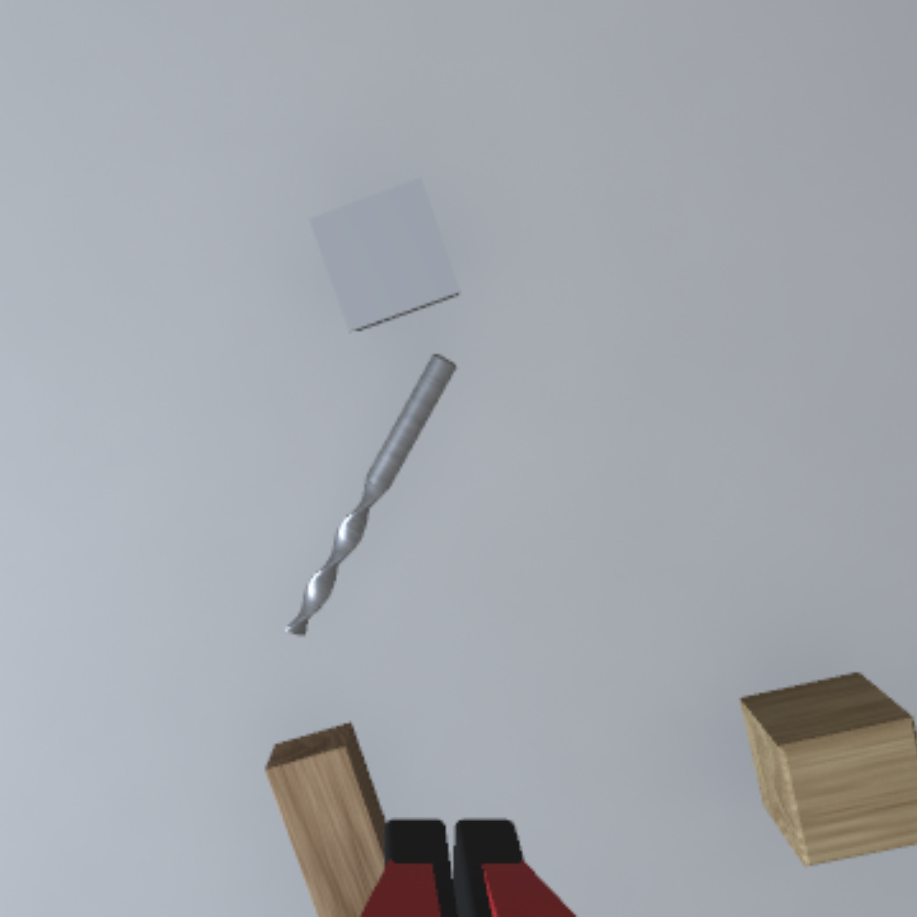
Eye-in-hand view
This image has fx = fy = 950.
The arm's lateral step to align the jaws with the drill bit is 6 mm left.
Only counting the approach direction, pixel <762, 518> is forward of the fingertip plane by 162 mm.
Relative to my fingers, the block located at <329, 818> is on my left.
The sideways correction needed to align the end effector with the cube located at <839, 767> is 111 mm right.
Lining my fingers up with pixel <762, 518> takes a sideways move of 103 mm right.
